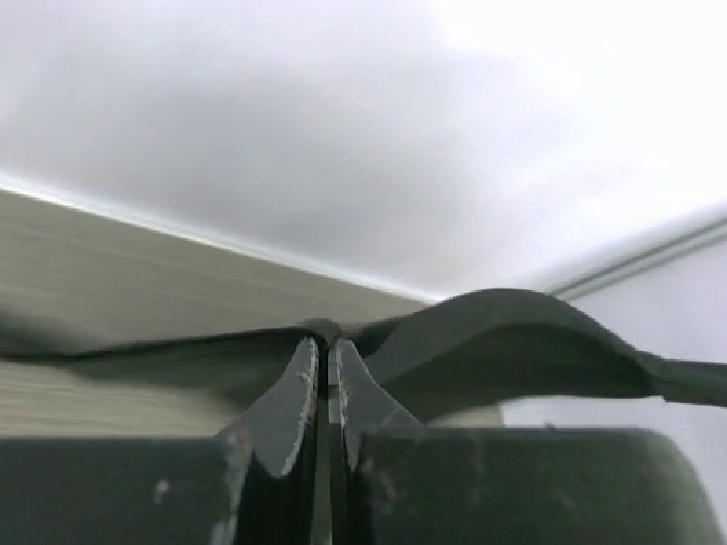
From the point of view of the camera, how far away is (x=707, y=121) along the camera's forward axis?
2.047ft

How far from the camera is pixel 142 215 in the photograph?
0.67 metres

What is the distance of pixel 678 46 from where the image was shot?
522 millimetres

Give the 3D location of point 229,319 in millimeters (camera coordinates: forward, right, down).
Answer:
(697, -175, 62)

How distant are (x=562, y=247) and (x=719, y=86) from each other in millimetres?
324

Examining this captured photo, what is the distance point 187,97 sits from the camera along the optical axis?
514 mm

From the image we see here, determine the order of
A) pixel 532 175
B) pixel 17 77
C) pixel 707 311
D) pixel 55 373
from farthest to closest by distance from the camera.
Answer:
pixel 707 311 > pixel 532 175 > pixel 55 373 > pixel 17 77

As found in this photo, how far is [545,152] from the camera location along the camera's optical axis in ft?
2.11

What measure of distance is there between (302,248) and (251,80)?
0.32 m

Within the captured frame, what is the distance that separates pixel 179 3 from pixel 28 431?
0.41 m

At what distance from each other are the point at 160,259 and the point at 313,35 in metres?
0.35

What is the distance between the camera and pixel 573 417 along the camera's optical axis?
3.043 feet

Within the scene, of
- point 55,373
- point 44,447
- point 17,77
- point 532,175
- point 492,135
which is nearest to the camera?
point 44,447

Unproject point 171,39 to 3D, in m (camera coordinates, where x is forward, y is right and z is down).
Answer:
(0.456, -0.164, -0.200)

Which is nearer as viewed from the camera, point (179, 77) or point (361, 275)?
point (179, 77)

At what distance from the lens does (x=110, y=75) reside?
480 mm

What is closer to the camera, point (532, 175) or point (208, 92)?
point (208, 92)

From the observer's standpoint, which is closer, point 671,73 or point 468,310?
point 468,310

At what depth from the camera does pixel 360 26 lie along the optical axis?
467 millimetres

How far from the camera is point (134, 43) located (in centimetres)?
45.5

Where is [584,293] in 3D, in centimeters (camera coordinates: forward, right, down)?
(95.7, 38.5, 3.8)

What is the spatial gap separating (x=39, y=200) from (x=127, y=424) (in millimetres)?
277

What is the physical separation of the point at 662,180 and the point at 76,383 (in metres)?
0.75
